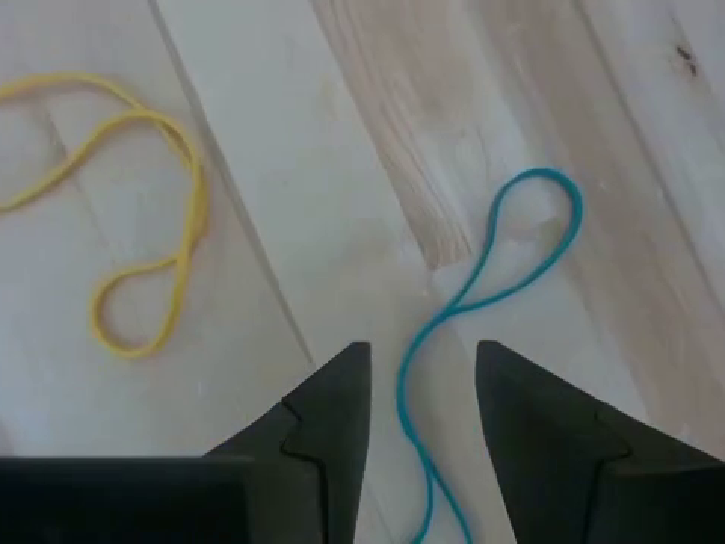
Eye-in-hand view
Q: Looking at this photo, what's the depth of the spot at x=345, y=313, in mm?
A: 150 mm
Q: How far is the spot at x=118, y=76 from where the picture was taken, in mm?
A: 154 mm
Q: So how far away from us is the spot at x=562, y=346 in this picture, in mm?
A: 148 mm
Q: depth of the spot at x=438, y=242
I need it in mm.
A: 150 mm
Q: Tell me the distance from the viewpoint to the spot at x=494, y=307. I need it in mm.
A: 149 mm
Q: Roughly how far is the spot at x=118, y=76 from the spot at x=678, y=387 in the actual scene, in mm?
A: 199 mm
